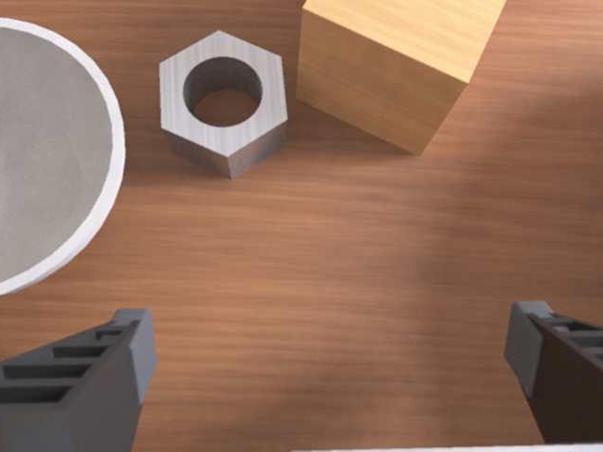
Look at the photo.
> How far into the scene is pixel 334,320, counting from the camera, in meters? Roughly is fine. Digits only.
0.17
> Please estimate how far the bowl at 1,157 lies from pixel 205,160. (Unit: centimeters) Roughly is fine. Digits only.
7
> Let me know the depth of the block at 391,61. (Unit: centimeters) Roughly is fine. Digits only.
15
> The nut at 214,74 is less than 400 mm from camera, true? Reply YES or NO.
YES.
